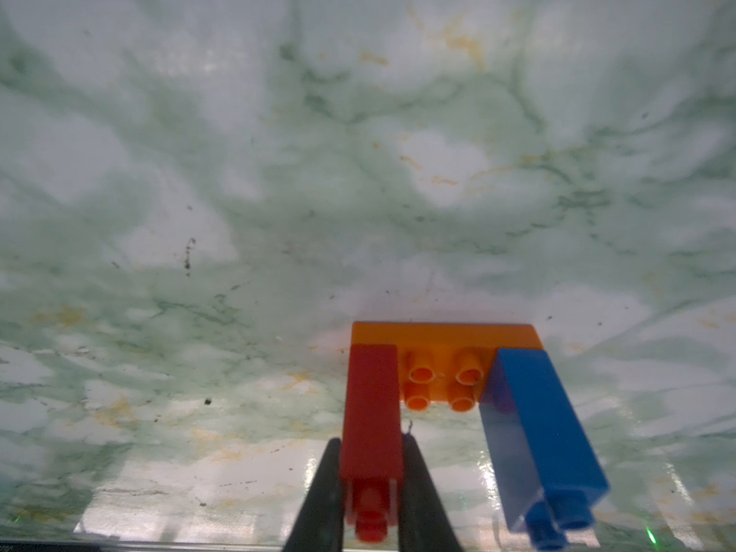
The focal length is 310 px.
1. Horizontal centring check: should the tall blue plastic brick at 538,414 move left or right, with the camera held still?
Left
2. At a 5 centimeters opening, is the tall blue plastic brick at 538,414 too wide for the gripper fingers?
Nope
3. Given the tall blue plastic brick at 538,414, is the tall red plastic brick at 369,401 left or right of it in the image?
Left
